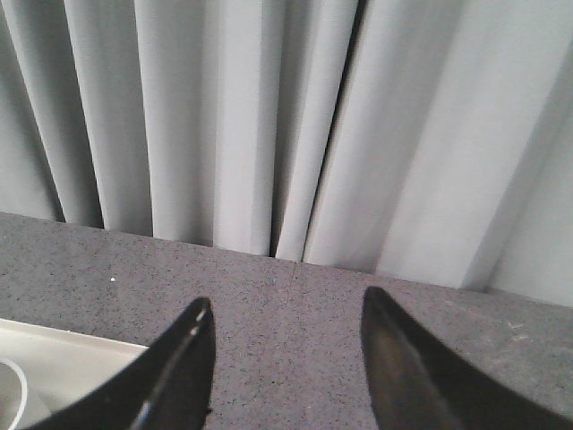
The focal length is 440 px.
How far does pixel (437, 207) sit from pixel (407, 97)? (Unit: centimeters) A rough figure will do. Just the number.
=> 16
Could you figure out which of pixel (437, 207) and pixel (520, 386) is farther away?
=> pixel (437, 207)
Estimate depth: pixel (515, 168). (Unit: centimeters) A rough figure will do. Just the number.
=> 54
